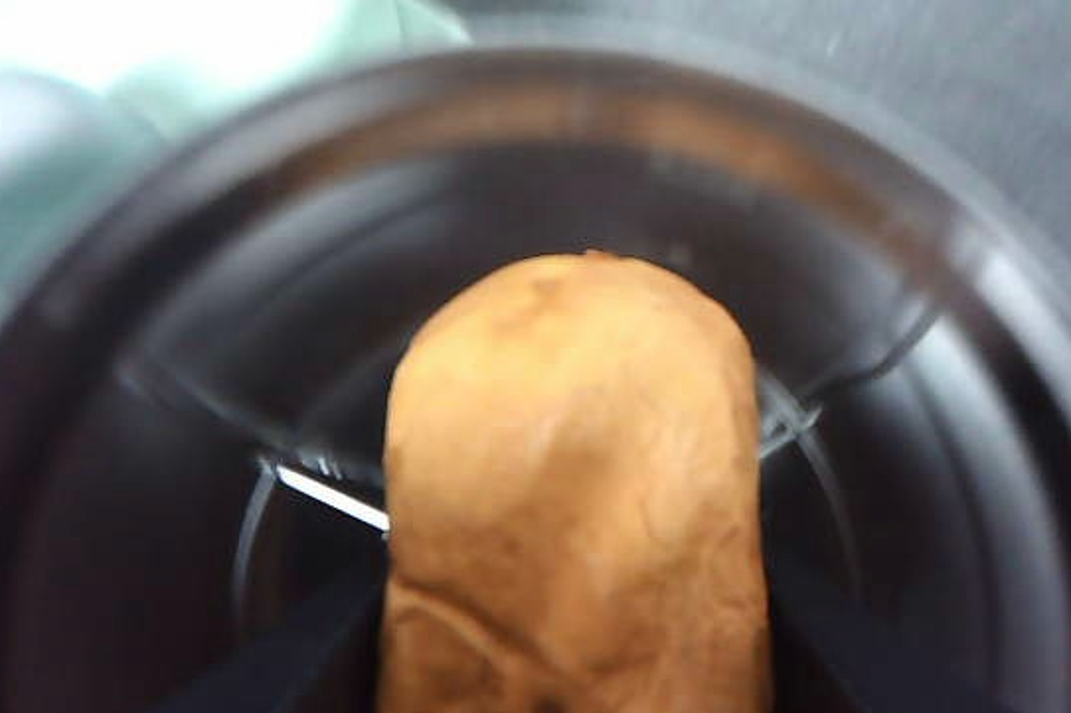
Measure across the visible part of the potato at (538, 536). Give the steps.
Real size ≈ 3.8 cm
Edges: (390, 536), (759, 536)
Apparent size = 759 - 390 = 369 px
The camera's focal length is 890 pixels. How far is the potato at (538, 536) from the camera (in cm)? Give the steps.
Distance = focal length × real size / apparent size = 890 × 3.8 / 369 = 9.2 cm
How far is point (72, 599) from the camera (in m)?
0.122
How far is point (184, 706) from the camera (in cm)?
7.9
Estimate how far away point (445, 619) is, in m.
0.085
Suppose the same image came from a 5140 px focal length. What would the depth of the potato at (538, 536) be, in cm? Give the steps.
Distance = focal length × real size / apparent size = 5140 × 3.8 / 369 = 52.9 cm
